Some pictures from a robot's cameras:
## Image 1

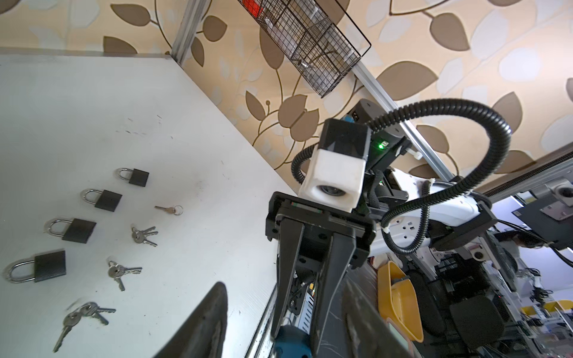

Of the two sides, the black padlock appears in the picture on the left.
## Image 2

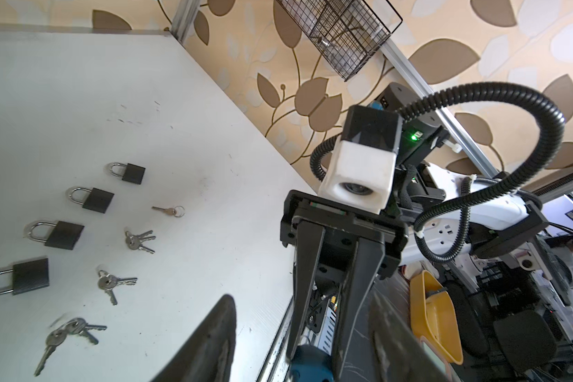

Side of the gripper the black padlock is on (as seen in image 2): left
